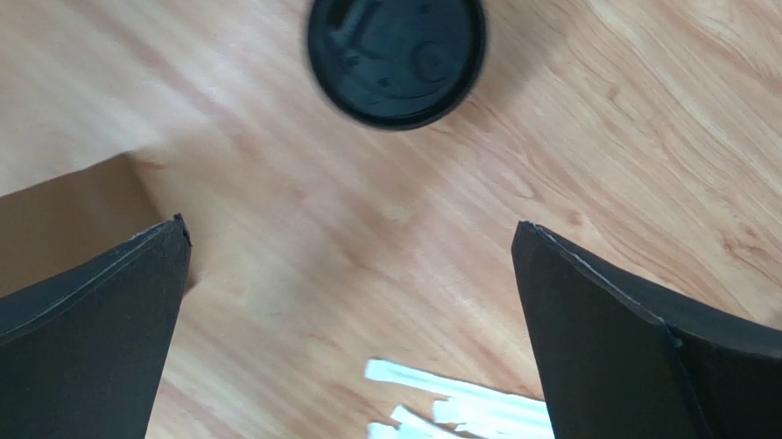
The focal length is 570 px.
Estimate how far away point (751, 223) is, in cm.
35.2
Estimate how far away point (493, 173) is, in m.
0.369
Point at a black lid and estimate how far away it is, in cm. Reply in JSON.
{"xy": [398, 22], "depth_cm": 25.6}
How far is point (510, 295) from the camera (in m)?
0.386
